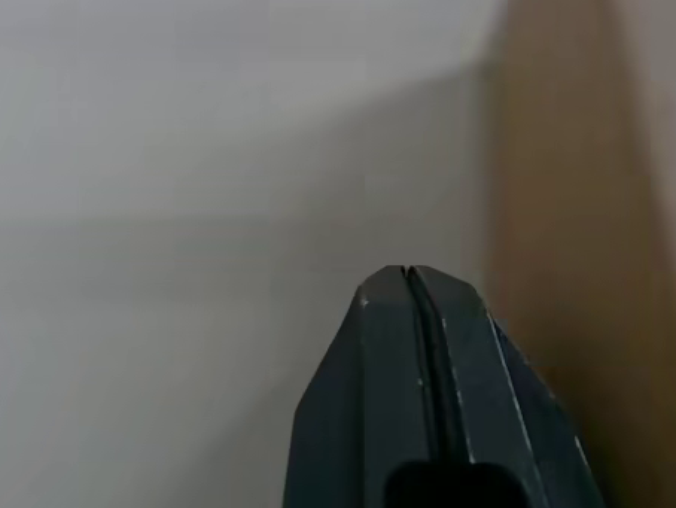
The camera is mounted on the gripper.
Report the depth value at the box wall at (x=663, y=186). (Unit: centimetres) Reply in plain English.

Depth: 6.3 centimeters.

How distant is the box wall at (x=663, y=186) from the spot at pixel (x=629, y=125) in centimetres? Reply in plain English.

Just about 1.1 centimeters.

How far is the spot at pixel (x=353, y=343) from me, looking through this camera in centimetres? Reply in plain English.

The depth is 6.9 centimeters.

